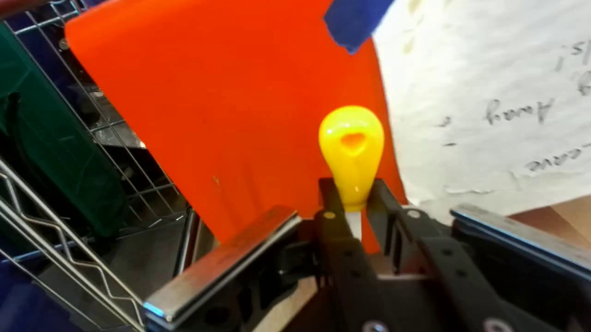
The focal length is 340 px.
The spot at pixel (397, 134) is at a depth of 21.7 cm.
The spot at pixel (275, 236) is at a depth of 11.3 cm.
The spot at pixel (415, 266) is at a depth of 9.9 cm.
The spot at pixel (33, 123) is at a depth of 40.3 cm.
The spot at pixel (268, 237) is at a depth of 11.2 cm.
